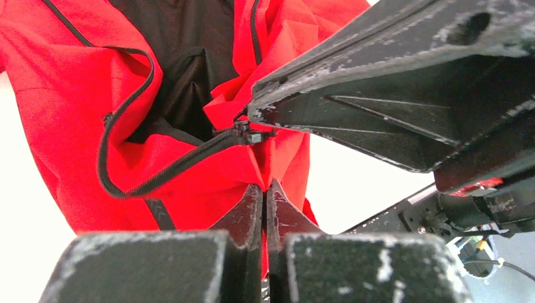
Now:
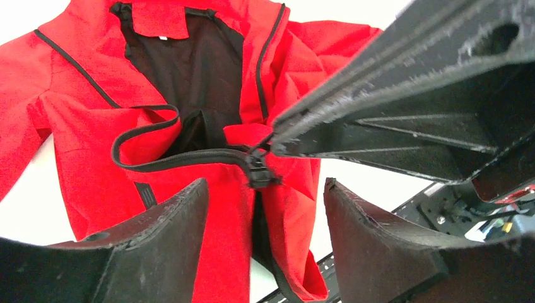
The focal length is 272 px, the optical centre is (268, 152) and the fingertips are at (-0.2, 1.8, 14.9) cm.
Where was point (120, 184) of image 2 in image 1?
[92, 134]
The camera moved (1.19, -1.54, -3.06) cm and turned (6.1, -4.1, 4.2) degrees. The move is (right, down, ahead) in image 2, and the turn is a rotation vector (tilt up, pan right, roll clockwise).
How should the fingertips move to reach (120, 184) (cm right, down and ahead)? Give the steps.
Same point in image 1: (92, 134)
Lens distortion: small
With the camera's turn undone = (92, 134) rotated by (-6.1, 4.1, -4.2) degrees = (118, 175)
Shift in y = 175 - 184 = -9 px, too small to triangulate
Depth by eye ≈ 34.2 cm
Right of the camera ≈ -18.8 cm
Down from the camera ≈ 4.1 cm
Offset = (right, down, depth) - fingertips = (-18.8, 4.1, 34.2) - (-0.2, 1.8, 14.9) = (-18.6, 2.3, 19.3) cm
If I closed now, would that point be between the fingertips? no
